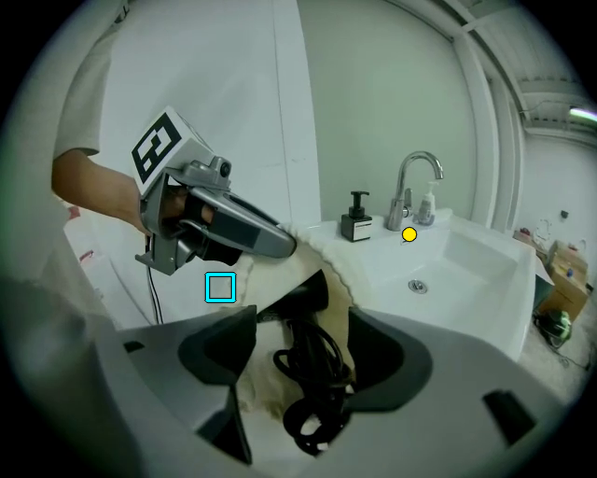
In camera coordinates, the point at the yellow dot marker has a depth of 413 mm.
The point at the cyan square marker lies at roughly 520 mm from the camera.
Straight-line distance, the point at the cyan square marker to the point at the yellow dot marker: 740 mm.
